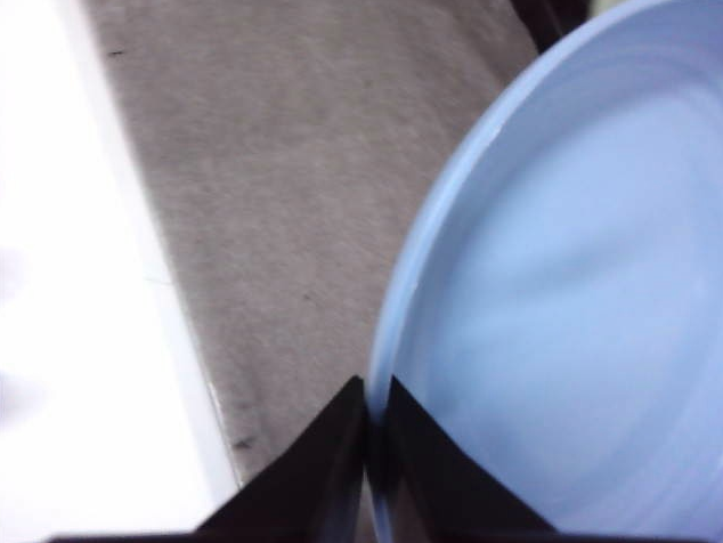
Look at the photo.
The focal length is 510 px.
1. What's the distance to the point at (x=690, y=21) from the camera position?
13 centimetres
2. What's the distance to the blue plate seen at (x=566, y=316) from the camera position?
15 centimetres
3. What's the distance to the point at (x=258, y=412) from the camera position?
26 centimetres
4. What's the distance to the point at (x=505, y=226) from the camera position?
14 centimetres
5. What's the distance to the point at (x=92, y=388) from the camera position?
25 centimetres
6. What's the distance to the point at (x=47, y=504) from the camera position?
23 centimetres
